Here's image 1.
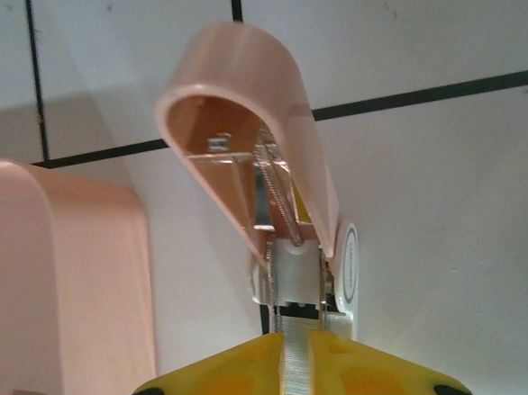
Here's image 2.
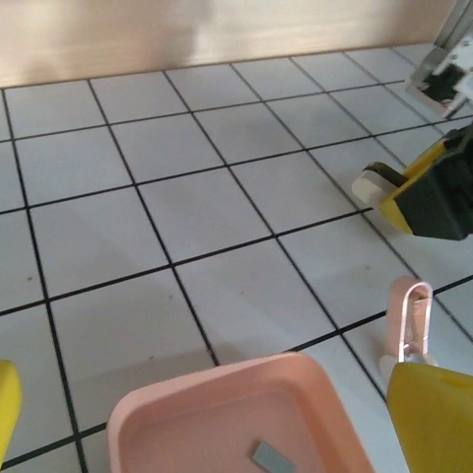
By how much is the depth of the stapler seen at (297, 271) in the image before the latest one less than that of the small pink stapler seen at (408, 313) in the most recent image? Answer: 16.2 centimeters
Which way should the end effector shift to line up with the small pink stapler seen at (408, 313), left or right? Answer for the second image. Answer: Right
